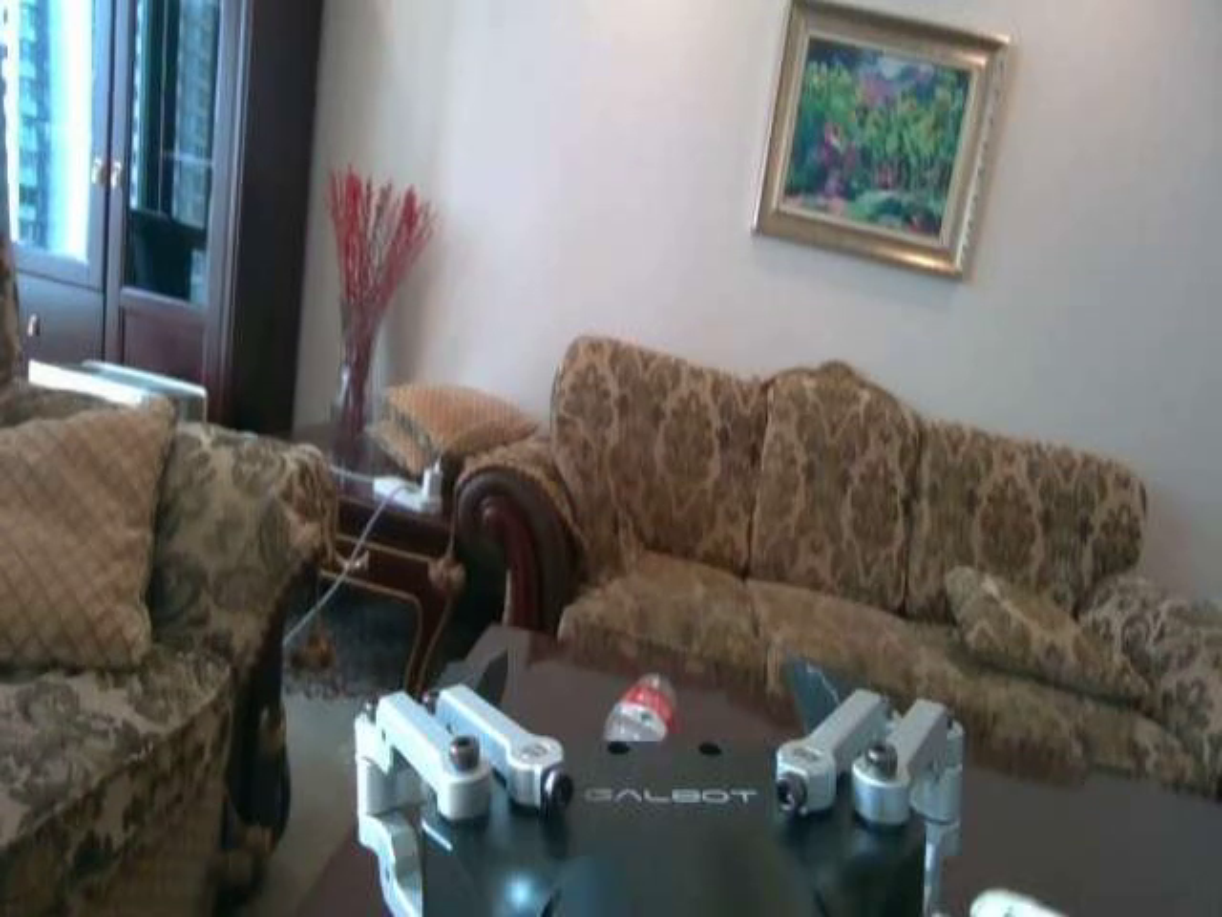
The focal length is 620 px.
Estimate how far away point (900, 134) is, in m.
2.28
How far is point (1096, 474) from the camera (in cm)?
205.4
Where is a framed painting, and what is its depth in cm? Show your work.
Position in the image: (884, 113)
Endpoints: (774, 117), (987, 158)
Size in pixels = √((987 - 774)² + (158 - 117)²) = 217 px
Real size ≈ 78.7 cm
Depth = focal length · real size / size in pixels = 620 · 78.7 / 217 = 224.9 cm
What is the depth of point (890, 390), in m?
2.38
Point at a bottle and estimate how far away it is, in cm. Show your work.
Position in the image: (642, 715)
Endpoints: (613, 706), (674, 706)
Size in pixels = 674 - 613 = 61 px
Real size ≈ 9.2 cm
Depth = focal length · real size / size in pixels = 620 · 9.2 / 61 = 93.5 cm
